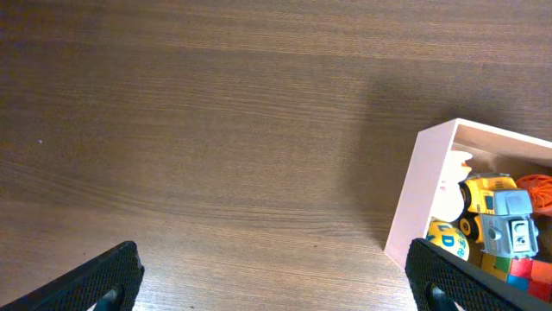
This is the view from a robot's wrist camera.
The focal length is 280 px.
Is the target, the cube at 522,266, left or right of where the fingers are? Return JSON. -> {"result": "right"}
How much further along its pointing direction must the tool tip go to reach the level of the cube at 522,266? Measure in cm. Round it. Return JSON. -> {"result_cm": 18}
